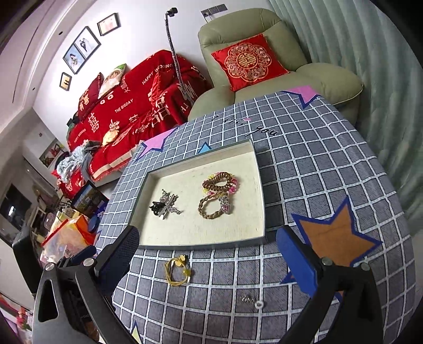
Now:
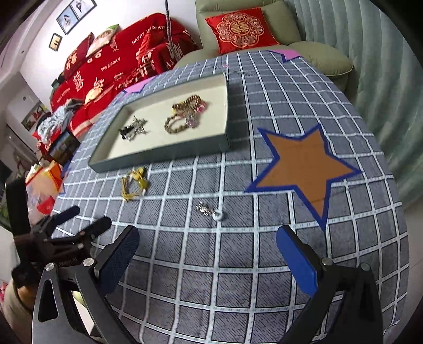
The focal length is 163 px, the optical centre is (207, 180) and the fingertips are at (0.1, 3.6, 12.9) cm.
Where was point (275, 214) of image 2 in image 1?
[305, 298]
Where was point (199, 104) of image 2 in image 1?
[231, 184]
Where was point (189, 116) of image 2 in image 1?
[223, 201]
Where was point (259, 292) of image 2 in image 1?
out of view
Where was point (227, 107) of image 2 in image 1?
[261, 188]
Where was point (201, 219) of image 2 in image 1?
[245, 307]
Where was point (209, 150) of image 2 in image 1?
[248, 244]
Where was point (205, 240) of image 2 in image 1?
[249, 322]
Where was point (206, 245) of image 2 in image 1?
[250, 325]
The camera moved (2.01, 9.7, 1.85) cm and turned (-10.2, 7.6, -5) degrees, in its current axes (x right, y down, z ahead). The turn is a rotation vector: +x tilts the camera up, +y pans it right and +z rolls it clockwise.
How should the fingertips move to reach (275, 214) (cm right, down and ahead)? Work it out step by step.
In image 1: (305, 298)
Lens distortion: too large to triangulate
Depth ≈ 15.9 cm
Right of the camera ≈ 7.2 cm
Down from the camera ≈ 3.5 cm
From the fingertips = (right, down, depth) - fingertips = (7.2, 3.5, 15.9) - (0.1, 3.6, 12.9) = (7.1, -0.1, 3.0) cm
Between the fingers? no
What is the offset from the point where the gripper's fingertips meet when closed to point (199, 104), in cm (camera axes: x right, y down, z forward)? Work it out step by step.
In image 1: (231, 184)
Lens distortion: too large to triangulate
Depth ≈ 28.1 cm
Right of the camera ≈ -1.4 cm
Down from the camera ≈ -14.2 cm
From the fingertips = (right, down, depth) - fingertips = (-1.4, -14.2, 28.1) - (0.1, 3.6, 12.9) = (-1.5, -17.8, 15.2) cm
Between the fingers? no
